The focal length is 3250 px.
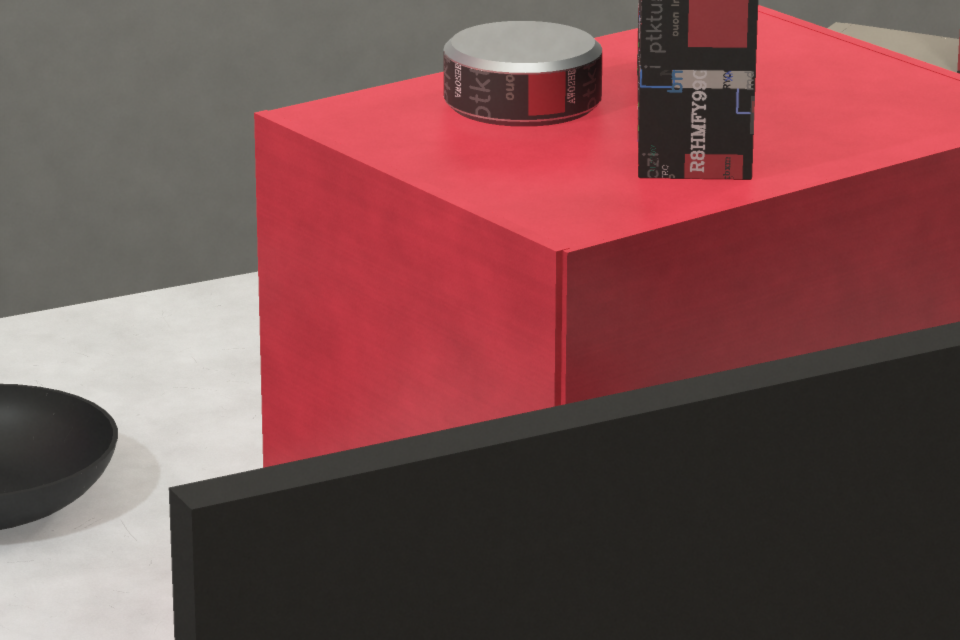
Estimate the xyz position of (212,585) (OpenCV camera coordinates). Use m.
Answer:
(-0.092, 0.091, 1.113)

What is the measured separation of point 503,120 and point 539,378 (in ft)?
0.625

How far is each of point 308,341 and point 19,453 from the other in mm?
270

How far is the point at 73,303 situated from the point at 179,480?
2.639 m

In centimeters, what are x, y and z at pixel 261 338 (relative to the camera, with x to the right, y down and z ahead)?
(-12.0, 1.0, 177.9)

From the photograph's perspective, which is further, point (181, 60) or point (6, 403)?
point (181, 60)

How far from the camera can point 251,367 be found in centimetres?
207.5

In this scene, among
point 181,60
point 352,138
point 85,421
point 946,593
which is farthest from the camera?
point 181,60

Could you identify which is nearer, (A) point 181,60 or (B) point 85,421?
(B) point 85,421

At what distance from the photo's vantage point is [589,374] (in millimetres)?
1571

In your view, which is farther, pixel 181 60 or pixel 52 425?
pixel 181 60

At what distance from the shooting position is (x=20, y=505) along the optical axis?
1806 mm

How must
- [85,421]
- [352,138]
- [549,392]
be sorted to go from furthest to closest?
[85,421], [352,138], [549,392]

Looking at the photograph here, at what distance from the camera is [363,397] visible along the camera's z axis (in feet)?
5.600

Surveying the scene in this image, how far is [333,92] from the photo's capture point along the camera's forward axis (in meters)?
4.529

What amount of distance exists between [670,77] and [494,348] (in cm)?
16.2

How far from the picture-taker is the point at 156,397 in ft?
6.659

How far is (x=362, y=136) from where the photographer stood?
5.567 ft

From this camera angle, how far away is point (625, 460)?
3.867ft

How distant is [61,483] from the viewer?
181.5 cm

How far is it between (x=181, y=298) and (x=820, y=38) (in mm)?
533

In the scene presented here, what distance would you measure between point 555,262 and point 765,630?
0.344m

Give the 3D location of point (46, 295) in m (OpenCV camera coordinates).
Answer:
(-0.601, -0.034, 4.505)
